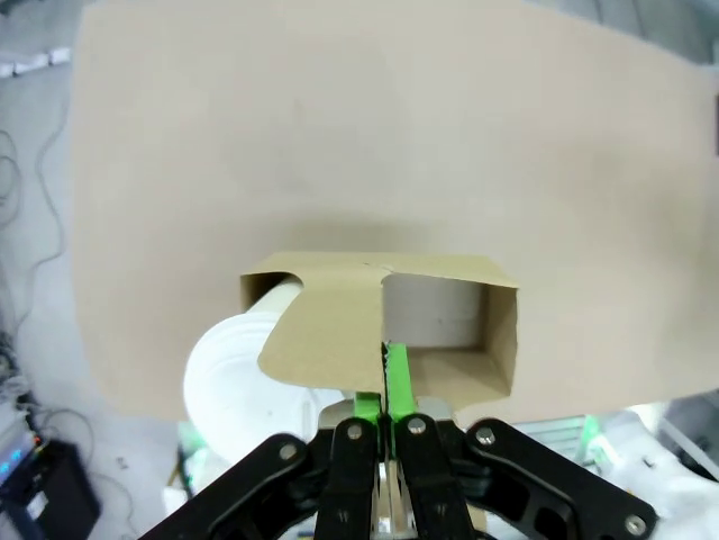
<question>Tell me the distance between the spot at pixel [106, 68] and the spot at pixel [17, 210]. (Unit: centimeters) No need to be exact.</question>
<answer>Approximately 146 cm.</answer>
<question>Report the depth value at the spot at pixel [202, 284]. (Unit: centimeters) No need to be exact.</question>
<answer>I'd estimate 49 cm.</answer>
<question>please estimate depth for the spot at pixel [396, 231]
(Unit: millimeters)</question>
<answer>Depth: 487 mm.</answer>
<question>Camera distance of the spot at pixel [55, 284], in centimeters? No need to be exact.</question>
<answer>Its depth is about 139 cm.</answer>
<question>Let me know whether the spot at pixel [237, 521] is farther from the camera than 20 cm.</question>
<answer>nope</answer>
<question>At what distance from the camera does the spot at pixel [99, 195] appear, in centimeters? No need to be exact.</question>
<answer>Close to 46 cm.</answer>
